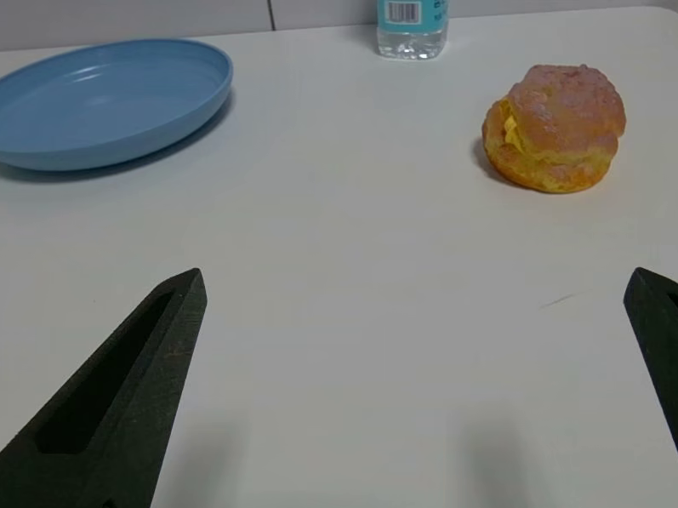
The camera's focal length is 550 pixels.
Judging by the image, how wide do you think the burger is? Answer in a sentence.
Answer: The breadth of the burger is about 7.8 cm.
